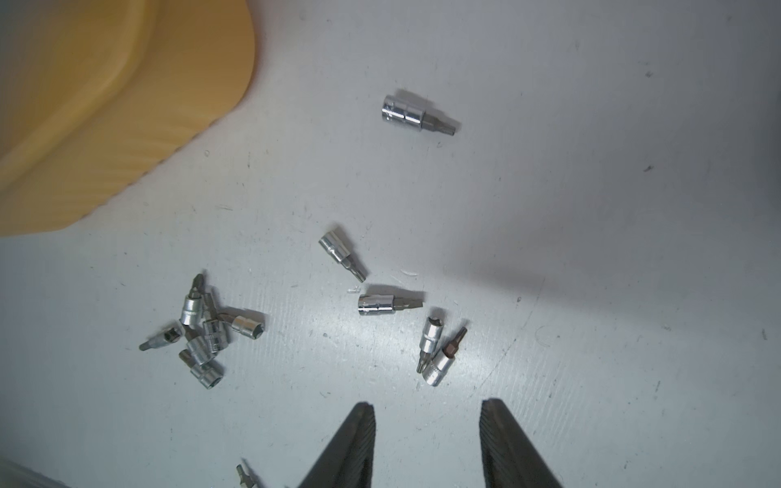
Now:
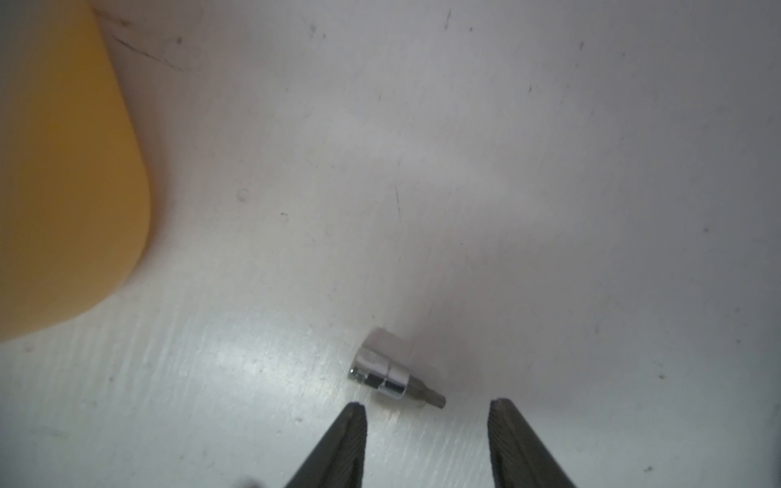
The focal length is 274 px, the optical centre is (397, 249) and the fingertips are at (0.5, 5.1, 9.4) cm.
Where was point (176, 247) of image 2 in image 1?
[272, 65]
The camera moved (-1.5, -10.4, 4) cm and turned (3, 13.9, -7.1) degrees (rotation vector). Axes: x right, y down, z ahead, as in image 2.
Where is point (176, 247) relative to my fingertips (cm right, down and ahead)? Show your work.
In image 1: (272, 65)
Lens distortion: small
With the camera's turn undone = (272, 65) rotated by (-3, -13.9, 7.1) degrees = (214, 41)
Parallax in y = 41 - 247 = -206 px
Pixels from centre = 41 - 249 = -208 px
Depth = (focal length * move down - pixels from centre * move ahead) / parallax = (274 * (-10.4) - (-208) * 4) / (-206) = (-2849.6 - (-832)) / (-206) = -2017.6 / (-206) = 9.8 cm
Right of the camera = (x - centre x) * depth / focal length = (176 - 397) * 9.8 / 274 = -7.9 cm
Down from the camera = (y - centre y) * depth / focal length = (247 - 249) * 9.8 / 274 = -0.1 cm
From the fingertips = (right, down, depth) - fingertips = (-7.9, -0.1, 9.8) - (0.5, 5.1, 9.4) = (-8.4, -5.2, 0.4) cm
Between the fingers? no
